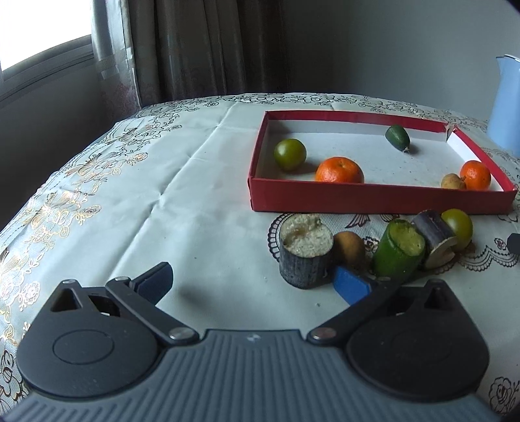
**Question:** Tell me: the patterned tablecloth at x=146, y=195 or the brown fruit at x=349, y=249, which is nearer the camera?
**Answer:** The brown fruit

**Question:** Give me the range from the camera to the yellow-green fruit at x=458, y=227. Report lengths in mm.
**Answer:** 138 millimeters

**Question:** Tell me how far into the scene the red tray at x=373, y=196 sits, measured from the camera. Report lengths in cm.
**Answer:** 17.9 centimeters

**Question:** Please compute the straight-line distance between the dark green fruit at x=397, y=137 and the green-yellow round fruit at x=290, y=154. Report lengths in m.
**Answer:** 0.164 meters

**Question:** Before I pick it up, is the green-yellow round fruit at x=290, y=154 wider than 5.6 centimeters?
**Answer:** No

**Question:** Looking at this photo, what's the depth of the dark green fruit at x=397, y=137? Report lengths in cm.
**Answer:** 27.3 centimeters

